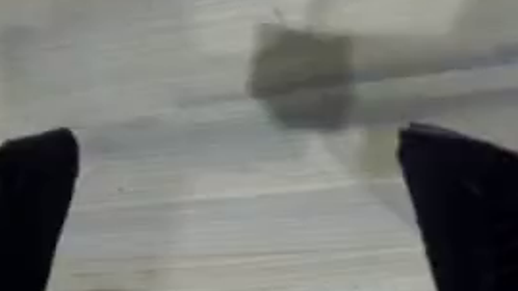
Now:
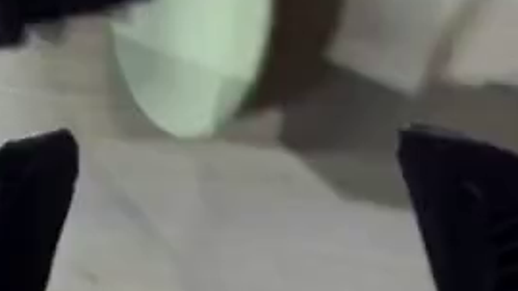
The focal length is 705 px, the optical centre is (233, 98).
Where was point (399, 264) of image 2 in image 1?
[220, 21]
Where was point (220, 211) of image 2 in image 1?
[80, 20]
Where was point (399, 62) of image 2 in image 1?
out of view
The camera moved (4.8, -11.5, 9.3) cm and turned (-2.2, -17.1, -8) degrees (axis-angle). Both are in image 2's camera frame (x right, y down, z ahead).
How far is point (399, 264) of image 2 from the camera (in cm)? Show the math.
Match in image 1: (220, 21)
Lens distortion: small
Corrected for the turn = (220, 21) rotated by (2.2, 17.1, 8) degrees = (449, 4)
Shift in y = 4 - 264 = -260 px
Pixels from centre = 4 - 98 = -94 px
Depth = (focal length * move down - pixels from centre * move ahead) / shift = (705 * (-11.5) - (-94) * 9.3) / (-260) = (-8107.5 - (-874.2)) / (-260) = -7233.3 / (-260) = 27.8 cm
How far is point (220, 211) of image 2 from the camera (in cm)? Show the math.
Match in image 1: (80, 20)
Lens distortion: small
Corrected for the turn = (80, 20) rotated by (2.2, 17.1, 8) degrees = (306, -12)
Shift in y = -12 - 211 = -223 px
Pixels from centre = -12 - 98 = -110 px
Depth = (focal length * move down - pixels from centre * move ahead) / shift = (705 * (-11.5) - (-110) * 9.3) / (-223) = (-8107.5 - (-1023)) / (-223) = -7084.5 / (-223) = 31.8 cm
